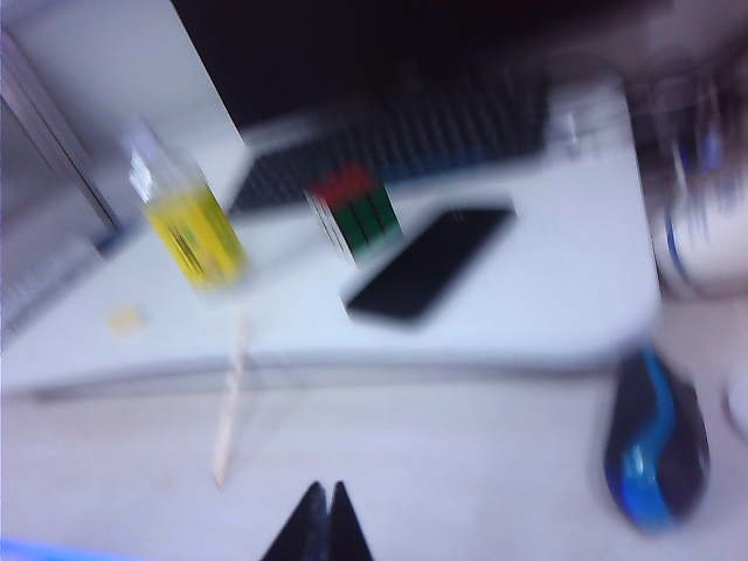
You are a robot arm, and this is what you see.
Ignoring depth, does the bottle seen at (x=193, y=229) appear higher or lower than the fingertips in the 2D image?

higher

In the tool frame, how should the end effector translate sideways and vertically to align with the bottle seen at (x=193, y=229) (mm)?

161mm left; 75mm down

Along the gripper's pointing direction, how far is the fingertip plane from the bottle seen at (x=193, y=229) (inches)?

15.1in

